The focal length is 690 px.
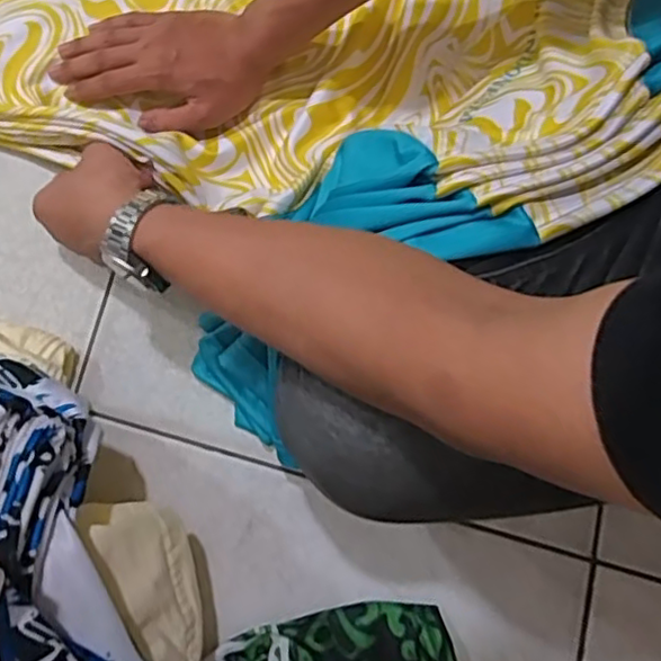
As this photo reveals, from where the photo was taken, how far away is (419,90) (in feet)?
1.82

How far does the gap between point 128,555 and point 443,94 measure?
0.40 meters

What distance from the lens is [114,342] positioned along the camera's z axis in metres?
0.54

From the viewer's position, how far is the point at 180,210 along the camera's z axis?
40.0 cm

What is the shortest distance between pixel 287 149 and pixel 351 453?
0.871 ft

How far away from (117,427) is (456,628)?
10.96 inches

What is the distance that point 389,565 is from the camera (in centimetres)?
54.8

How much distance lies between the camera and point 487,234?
0.39 metres

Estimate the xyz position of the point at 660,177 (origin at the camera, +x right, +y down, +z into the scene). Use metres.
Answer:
(0.186, -0.092, 0.416)

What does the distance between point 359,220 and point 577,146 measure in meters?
0.13

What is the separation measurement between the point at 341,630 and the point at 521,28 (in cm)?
44.0

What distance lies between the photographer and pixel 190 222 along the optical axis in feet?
1.27

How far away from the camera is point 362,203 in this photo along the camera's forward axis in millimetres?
407

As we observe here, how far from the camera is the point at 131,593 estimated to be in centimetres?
42.7

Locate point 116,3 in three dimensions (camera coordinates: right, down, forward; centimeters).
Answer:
(-18.6, -28.4, 54.7)

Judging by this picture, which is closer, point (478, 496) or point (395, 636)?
point (478, 496)

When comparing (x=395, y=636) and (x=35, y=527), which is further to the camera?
(x=395, y=636)

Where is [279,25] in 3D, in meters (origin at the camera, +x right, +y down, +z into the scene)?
(-0.037, -0.222, 0.473)

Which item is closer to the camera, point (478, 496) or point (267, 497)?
point (478, 496)

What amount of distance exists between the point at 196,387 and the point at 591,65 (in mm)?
354

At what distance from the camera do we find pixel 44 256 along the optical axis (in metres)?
0.54
